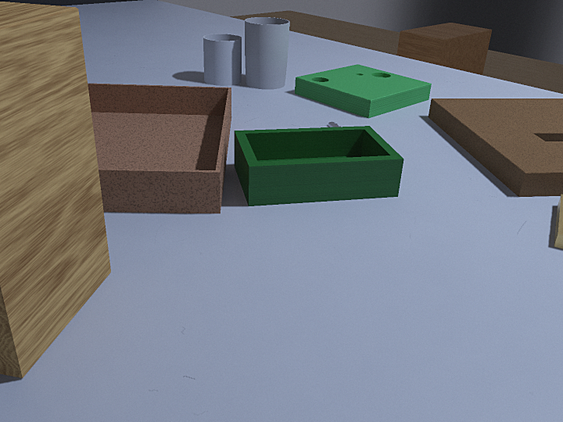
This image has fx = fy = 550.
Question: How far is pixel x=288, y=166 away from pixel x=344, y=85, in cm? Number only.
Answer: 27.1

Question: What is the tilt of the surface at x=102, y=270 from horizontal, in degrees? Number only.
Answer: 90

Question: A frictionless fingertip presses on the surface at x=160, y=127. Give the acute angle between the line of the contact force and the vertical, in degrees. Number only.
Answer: 0

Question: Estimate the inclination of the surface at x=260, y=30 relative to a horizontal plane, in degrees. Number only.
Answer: 90

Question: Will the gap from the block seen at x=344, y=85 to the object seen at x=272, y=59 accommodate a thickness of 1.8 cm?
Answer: Yes.

